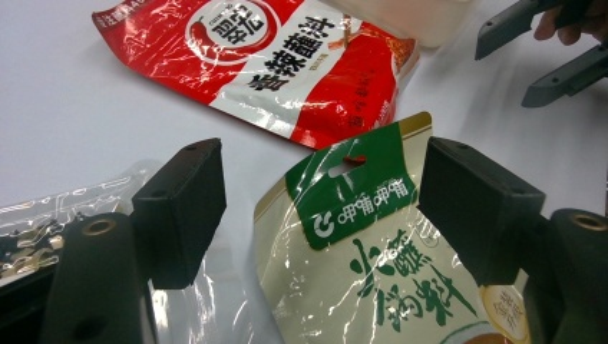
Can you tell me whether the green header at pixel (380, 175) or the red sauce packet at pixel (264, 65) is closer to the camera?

the green header

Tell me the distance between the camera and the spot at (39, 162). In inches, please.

6.9 in

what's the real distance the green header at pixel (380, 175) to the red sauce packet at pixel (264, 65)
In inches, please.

4.7 in

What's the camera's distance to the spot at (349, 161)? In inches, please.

6.6 in

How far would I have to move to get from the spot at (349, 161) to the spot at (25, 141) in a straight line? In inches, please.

7.4 in

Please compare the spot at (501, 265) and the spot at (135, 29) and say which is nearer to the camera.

the spot at (501, 265)

